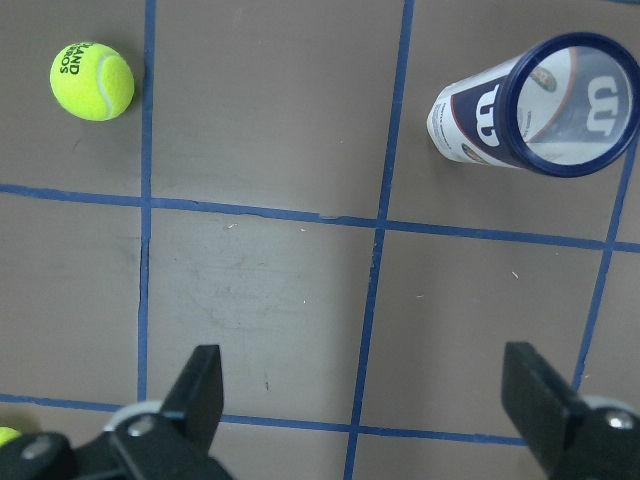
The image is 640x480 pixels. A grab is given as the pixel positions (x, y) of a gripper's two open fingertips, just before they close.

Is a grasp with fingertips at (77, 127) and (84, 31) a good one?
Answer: Yes

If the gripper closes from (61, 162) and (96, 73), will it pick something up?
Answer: No

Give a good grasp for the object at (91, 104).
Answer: [[90, 131], [101, 32]]

